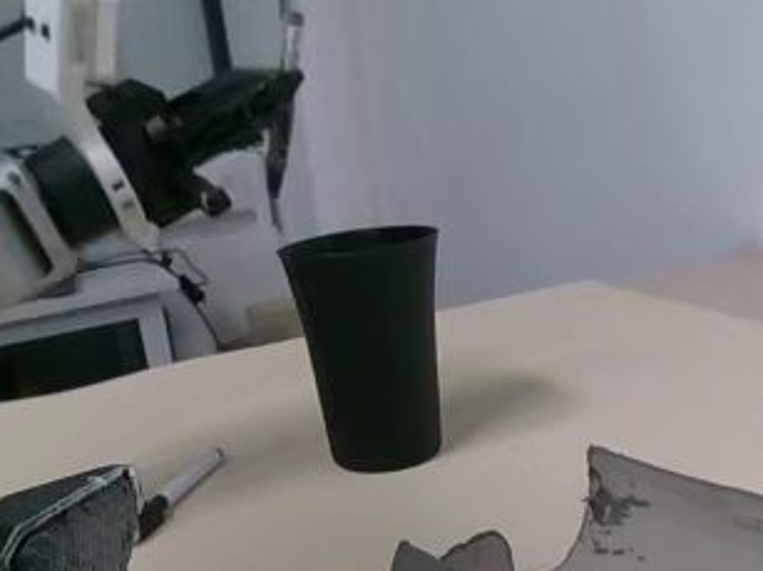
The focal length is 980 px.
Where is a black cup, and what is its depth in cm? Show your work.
Position in the image: (386, 381)
Opposite edges: (309, 350), (436, 347)
Apparent size = sqrt((436 - 309)^2 + (350 - 347)^2) = 127 px
True size: about 6.4 cm
Depth = focal length * true size / apparent size = 980 * 6.4 / 127 = 49.4 cm
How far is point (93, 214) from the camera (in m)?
0.436
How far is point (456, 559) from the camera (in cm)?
35.2
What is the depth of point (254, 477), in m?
0.518
